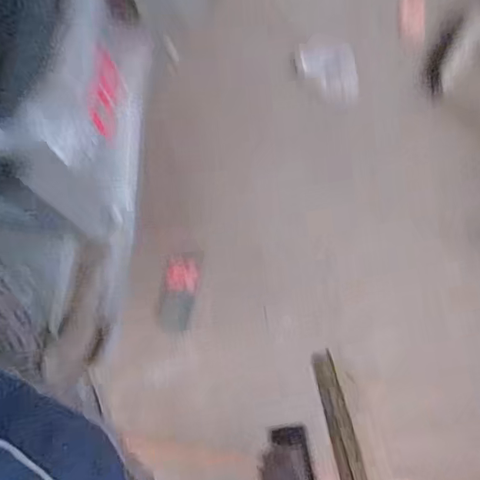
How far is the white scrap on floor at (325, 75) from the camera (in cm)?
126.3
